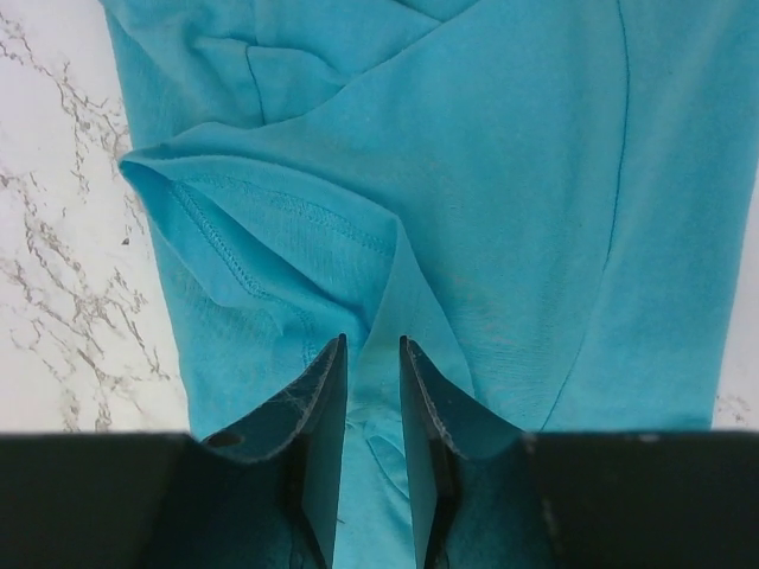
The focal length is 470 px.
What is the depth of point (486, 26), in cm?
15.5
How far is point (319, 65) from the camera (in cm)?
16.4
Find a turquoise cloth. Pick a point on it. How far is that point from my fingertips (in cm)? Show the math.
Where the fingertips would meet: at (371, 350), depth ~ 14.9 cm
Turquoise cloth: at (504, 183), depth ~ 16.6 cm
Forward = object depth - fingertip depth = 16.6 - 14.9 = 1.7 cm
Right of the fingertips ~ 4.7 cm
Down from the fingertips ~ -5.7 cm
Distance = sqrt(forward**2 + right**2 + down**2) = sqrt(1.7**2 + 4.7**2 + (-5.7)**2) = 7.6 cm
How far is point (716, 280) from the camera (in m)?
0.165
